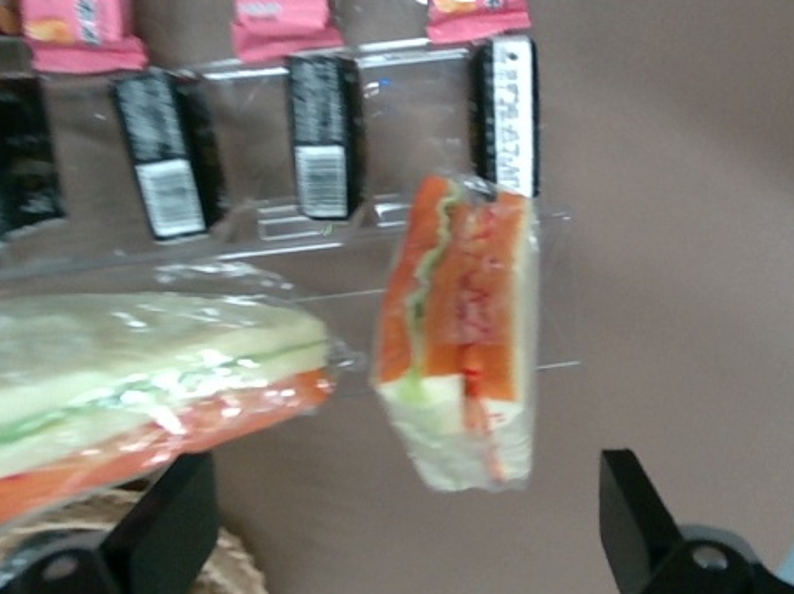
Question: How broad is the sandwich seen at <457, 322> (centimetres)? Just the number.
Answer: 5.2

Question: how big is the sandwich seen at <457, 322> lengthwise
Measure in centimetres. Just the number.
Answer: 12.3

